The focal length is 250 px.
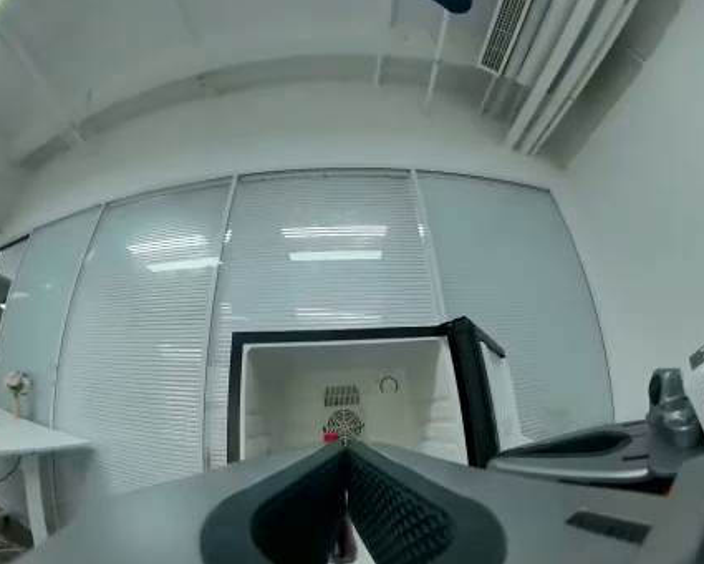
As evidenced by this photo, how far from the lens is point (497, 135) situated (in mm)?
1763

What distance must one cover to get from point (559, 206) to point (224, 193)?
7.386 ft

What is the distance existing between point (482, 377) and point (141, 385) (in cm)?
140.5

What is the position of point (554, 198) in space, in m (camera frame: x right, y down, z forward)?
(1.471, -0.648, 1.546)

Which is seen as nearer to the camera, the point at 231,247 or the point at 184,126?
the point at 231,247

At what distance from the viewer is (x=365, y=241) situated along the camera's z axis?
4.258 ft

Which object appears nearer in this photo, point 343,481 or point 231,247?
point 343,481

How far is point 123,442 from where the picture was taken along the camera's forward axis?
0.797m

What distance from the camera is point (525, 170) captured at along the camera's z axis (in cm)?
162.4

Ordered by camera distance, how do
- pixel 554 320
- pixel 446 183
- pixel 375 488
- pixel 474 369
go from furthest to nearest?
pixel 446 183, pixel 554 320, pixel 474 369, pixel 375 488

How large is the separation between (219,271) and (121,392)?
0.817 meters

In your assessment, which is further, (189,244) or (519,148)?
(519,148)

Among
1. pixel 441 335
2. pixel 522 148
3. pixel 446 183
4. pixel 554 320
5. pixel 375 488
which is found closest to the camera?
pixel 375 488

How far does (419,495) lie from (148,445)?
1.416 metres

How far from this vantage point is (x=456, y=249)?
130.4cm

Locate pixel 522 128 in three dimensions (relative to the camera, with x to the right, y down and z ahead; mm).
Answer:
(1238, -1149, 1524)

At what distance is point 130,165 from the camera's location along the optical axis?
153.9 cm

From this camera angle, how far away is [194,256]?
1.221 meters

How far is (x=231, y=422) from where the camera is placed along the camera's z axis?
33.7 cm

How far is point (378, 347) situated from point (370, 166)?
132.0 centimetres

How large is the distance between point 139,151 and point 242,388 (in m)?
2.372

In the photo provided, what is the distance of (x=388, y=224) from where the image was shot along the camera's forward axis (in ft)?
4.430

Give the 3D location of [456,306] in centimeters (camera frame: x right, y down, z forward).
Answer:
(50.9, 11.0, 117.2)
